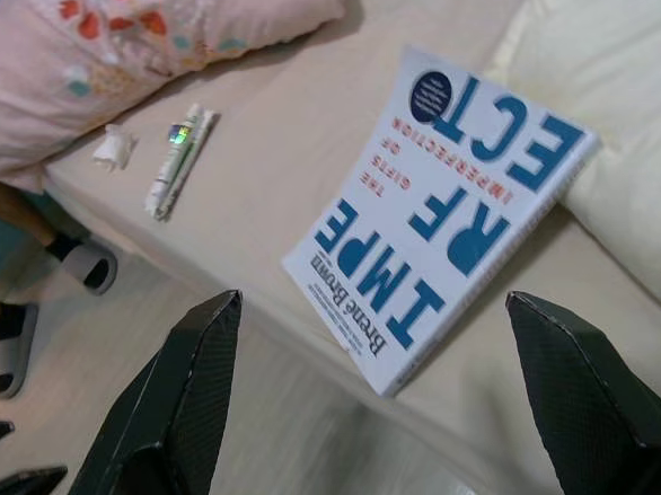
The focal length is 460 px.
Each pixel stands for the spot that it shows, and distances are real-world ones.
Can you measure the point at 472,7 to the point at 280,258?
29.1 centimeters
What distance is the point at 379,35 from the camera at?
46.5 centimeters
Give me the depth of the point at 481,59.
38.3 centimeters
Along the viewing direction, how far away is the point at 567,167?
23.9 centimeters
